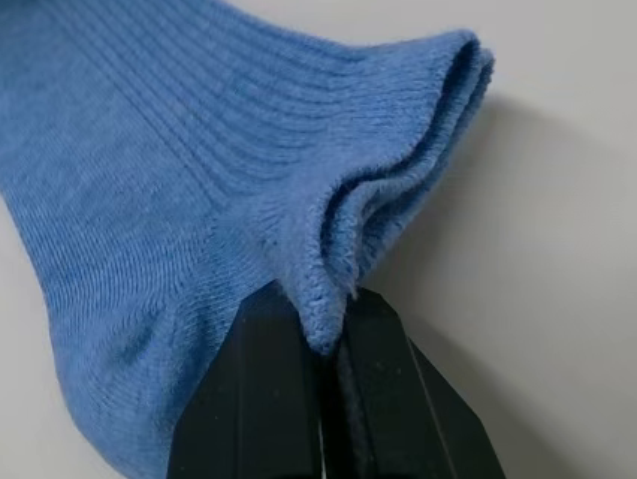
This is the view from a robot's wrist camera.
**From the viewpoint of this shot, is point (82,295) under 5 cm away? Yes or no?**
no

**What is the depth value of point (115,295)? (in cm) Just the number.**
11.7

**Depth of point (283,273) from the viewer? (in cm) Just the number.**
8.5

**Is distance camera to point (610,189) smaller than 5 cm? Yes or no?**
no

